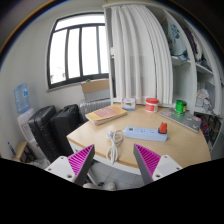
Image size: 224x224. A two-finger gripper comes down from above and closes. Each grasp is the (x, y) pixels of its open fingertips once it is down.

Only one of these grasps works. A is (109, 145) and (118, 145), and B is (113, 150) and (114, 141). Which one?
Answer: A

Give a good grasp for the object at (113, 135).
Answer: [[108, 145], [119, 146]]

